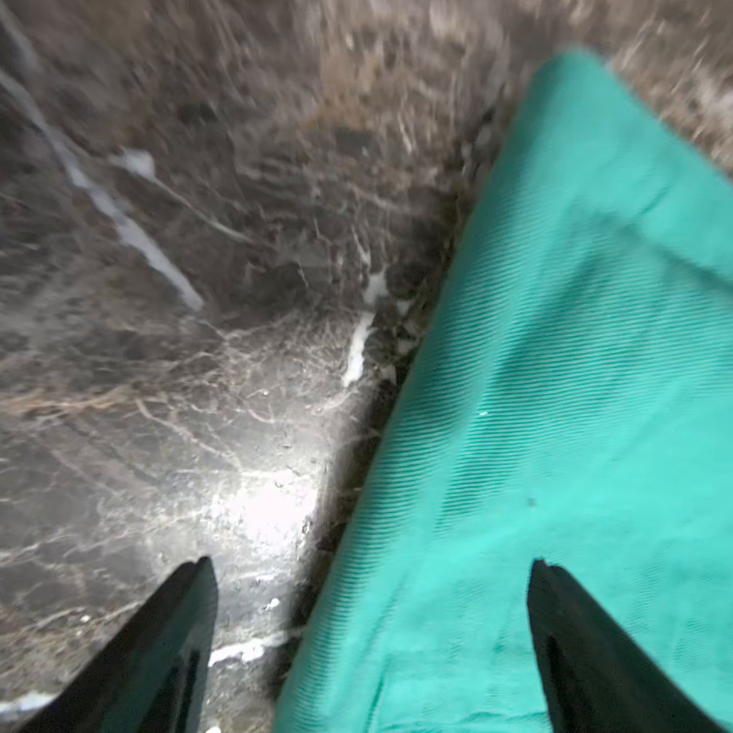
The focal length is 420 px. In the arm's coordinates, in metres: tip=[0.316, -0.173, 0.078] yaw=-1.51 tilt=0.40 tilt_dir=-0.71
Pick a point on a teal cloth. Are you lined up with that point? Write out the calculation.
Teal cloth: pixel (678, 417)
Spot straight below the gripper: (335, 462)
Gap right in the picture ≈ 0.117 m
Gap up in the picture ≈ 0.016 m
Picture right, in the arm's axes = (cos(yaw), sin(yaw)) = (cos(-1.51), sin(-1.51)) = (0.061, -0.998)
Picture up, in the arm's axes = (-sin(yaw), cos(yaw)) = (0.998, 0.061)
Move = gap right * picture right + gap up * picture up = 0.117 * (0.061, -0.998) + 0.016 * (0.998, 0.061) = (0.023, -0.116) m
Target = tip + move = (0.316, -0.173) + (0.023, -0.116) = (0.339, -0.289) m
Length of the move = sqrt(0.023^2 + (-0.116)^2) = 0.118 m
Lined up (within 0.02 m)? 0.118 >= 0.02, so no
